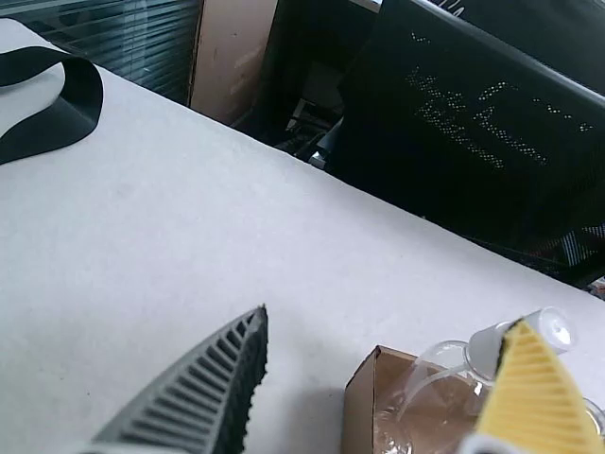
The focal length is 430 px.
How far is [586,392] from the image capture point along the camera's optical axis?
0.373 meters

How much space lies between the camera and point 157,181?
402 mm

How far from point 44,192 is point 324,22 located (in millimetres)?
1606

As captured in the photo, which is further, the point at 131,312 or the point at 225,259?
the point at 225,259

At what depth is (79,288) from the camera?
0.294m

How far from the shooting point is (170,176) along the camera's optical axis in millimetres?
412

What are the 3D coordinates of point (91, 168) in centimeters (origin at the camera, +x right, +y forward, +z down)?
(-19.0, 38.5, -5.4)

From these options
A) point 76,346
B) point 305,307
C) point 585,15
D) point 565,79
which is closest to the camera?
point 76,346

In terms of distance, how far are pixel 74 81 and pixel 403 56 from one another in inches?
14.90

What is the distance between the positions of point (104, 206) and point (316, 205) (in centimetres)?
20.4

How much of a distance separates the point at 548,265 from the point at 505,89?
0.342 m

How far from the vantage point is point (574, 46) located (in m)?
0.671

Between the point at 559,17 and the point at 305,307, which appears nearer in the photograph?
the point at 305,307

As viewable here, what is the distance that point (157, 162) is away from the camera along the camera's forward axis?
1.383 ft

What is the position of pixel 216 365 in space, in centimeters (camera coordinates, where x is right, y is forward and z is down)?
(-1.8, 9.1, 2.9)

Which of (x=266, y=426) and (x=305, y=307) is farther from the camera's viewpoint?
(x=305, y=307)

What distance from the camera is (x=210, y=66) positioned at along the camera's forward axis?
1.246 metres

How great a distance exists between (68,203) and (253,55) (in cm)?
130.5

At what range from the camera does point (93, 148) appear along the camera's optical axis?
40.6 cm

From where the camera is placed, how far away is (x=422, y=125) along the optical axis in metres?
0.580

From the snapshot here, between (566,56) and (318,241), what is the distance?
22.03 inches

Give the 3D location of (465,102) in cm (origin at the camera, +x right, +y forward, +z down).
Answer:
(19.8, 52.1, -15.3)

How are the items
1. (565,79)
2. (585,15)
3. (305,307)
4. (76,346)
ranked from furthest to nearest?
(585,15), (565,79), (305,307), (76,346)
